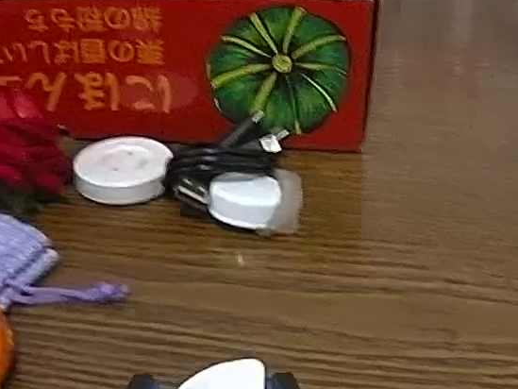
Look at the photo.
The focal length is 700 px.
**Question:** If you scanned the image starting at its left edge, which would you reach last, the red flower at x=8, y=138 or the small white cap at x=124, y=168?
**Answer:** the small white cap

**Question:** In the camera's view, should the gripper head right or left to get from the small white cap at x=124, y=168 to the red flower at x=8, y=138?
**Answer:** left

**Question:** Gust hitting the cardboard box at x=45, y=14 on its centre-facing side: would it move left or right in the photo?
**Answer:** left

